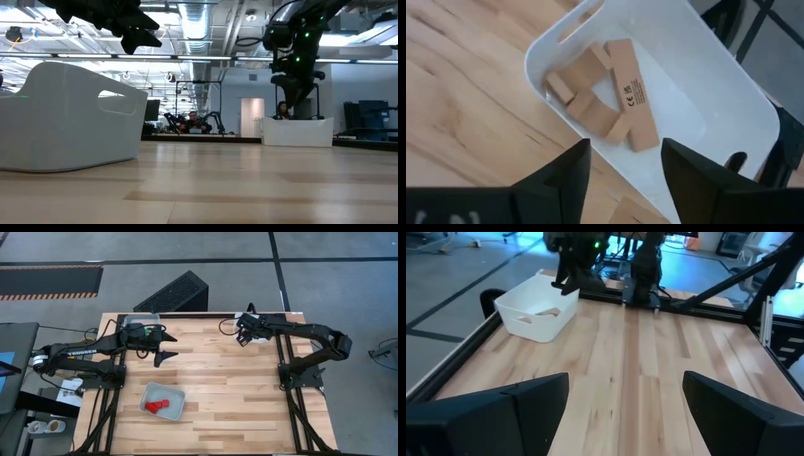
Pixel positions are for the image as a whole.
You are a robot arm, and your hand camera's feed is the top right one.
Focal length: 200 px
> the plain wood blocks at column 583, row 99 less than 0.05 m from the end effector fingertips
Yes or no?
No.
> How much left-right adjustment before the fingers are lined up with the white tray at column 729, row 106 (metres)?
right by 0.115
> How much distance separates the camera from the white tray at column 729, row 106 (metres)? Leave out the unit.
0.206
